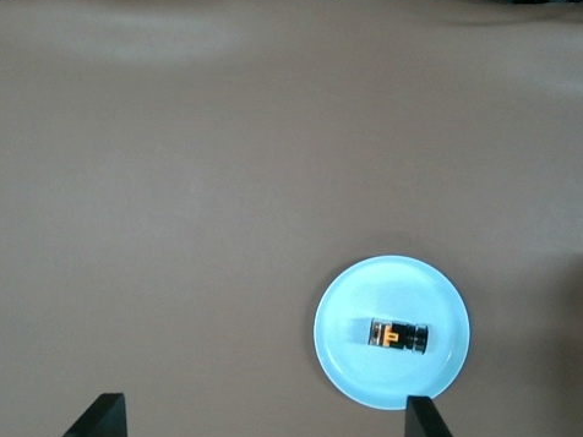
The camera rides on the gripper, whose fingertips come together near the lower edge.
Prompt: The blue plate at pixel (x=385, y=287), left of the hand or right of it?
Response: Right.

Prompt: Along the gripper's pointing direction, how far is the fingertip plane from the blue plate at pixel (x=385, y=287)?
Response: 421 mm.

